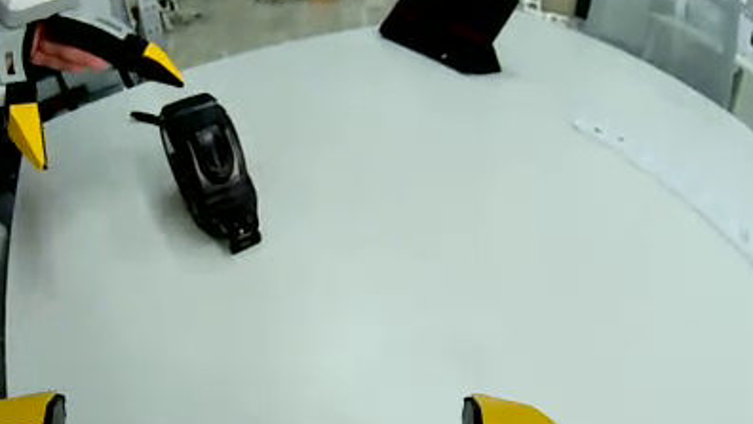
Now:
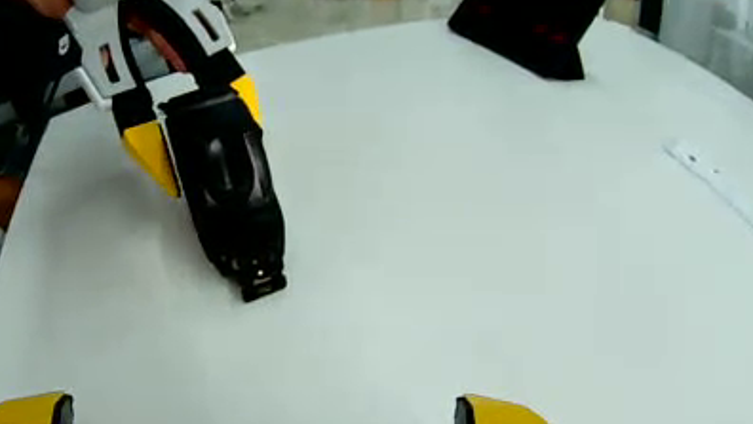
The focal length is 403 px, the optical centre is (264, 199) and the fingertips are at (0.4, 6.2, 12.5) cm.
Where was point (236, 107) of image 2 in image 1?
[217, 110]
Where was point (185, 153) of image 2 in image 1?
[182, 147]
